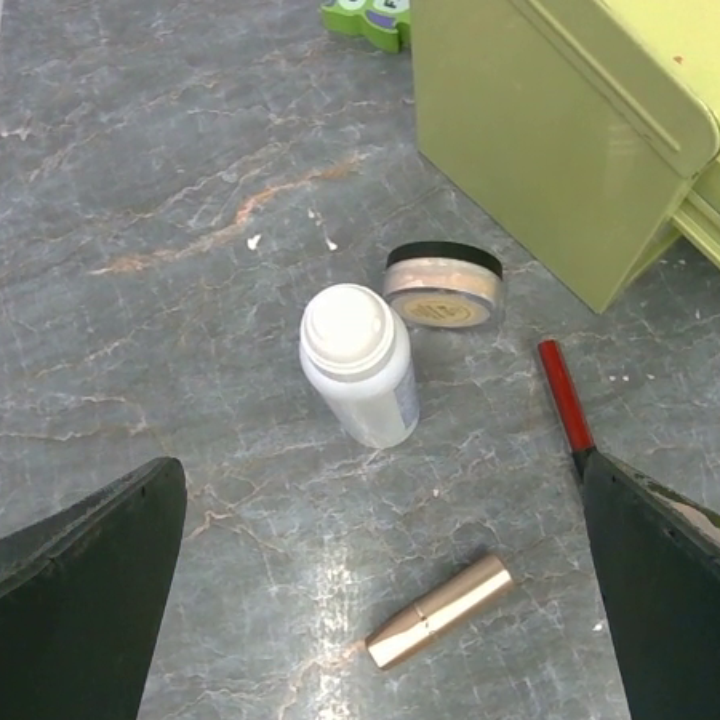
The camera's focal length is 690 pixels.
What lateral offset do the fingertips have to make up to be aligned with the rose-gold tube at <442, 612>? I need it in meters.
0.028 m right
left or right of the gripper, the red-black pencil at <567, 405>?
right
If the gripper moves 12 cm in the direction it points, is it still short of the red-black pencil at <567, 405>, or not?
yes
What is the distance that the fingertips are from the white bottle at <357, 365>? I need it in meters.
roughly 0.100 m
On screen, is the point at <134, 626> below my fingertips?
yes
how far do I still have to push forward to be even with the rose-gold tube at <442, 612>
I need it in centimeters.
roughly 5.0 cm
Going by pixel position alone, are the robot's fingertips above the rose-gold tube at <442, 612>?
yes
